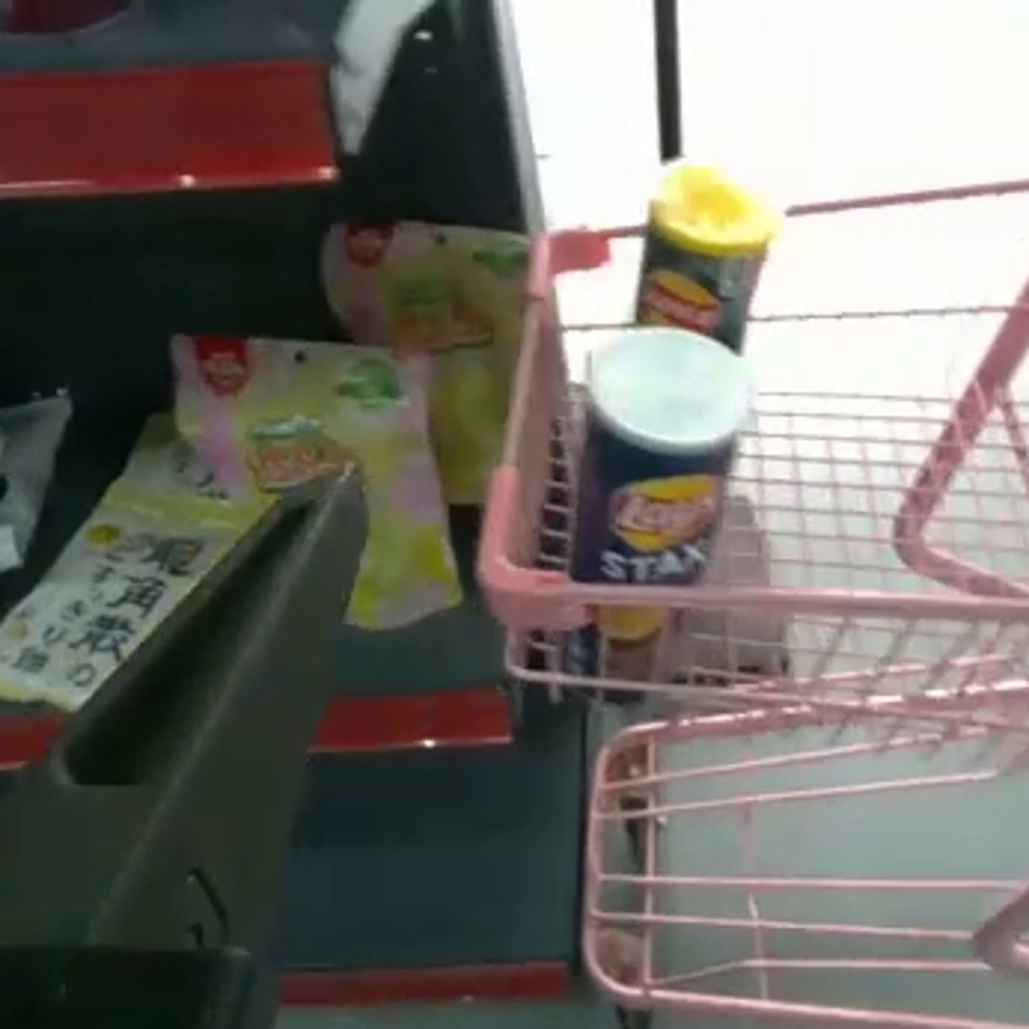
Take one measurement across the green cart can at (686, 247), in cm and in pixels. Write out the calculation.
Physical size ≈ 5.8 cm
Edges: (647, 238), (760, 265)
Apparent size = √((760 − 647)² + (265 − 238)²) = 116 px
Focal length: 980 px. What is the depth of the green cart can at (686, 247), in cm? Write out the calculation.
Distance = focal length × physical size ÷ apparent size = 980 × 5.8 ÷ 116 = 49.0 cm
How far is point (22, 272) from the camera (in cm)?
73.8
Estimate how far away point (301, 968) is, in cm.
92.4
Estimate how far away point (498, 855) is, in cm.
98.4
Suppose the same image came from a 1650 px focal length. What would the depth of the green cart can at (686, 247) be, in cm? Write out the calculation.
Distance = focal length × physical size ÷ apparent size = 1650 × 5.8 ÷ 116 = 82.5 cm
